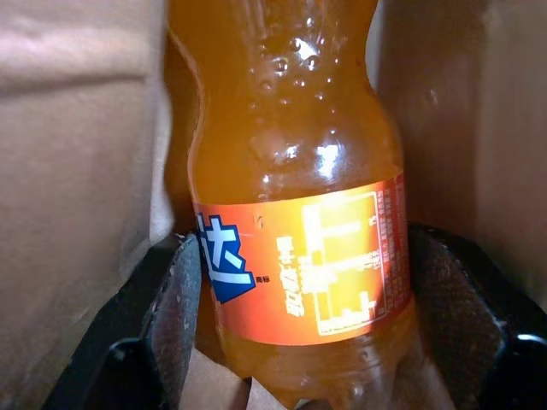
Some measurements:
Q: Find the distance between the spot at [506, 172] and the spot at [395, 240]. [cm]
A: Roughly 2.8 centimeters.
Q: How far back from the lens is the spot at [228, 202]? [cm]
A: Roughly 7.6 centimeters.
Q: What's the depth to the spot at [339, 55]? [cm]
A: Roughly 7.6 centimeters.
